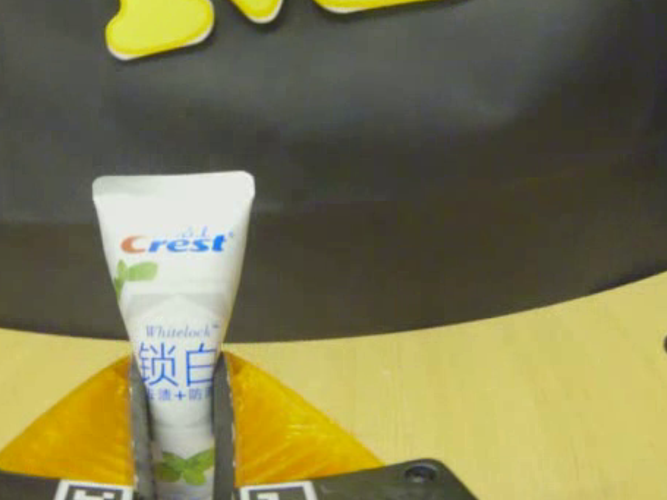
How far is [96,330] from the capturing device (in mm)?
535

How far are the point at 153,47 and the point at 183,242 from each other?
37.0 centimetres

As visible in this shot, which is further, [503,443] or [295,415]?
[503,443]

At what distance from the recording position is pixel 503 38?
0.356 meters

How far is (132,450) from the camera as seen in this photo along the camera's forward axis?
0.092 meters

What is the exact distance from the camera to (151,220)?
4.90 inches

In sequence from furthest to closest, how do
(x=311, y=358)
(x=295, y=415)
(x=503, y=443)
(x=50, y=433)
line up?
(x=311, y=358)
(x=503, y=443)
(x=295, y=415)
(x=50, y=433)

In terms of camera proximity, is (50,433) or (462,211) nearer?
(50,433)

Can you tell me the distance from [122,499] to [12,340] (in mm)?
575

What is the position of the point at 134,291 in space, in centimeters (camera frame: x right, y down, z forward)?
(-5.5, 1.5, 12.4)

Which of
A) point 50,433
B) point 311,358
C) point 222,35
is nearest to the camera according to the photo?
point 50,433

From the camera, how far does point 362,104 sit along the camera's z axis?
0.397 meters

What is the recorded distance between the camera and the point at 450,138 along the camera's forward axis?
1.312 ft

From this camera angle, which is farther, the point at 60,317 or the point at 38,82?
the point at 60,317

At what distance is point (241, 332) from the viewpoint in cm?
52.2

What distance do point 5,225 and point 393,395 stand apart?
49.3 centimetres

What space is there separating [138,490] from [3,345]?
56.3 cm

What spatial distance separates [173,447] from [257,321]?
39.3 cm

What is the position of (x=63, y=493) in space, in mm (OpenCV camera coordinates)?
(-42, 54, 66)

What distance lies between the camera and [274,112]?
16.10 inches

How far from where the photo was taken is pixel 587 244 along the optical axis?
0.457 metres

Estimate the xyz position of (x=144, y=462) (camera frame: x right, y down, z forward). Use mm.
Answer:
(-36, 56, 90)

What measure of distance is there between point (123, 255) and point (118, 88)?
0.376m
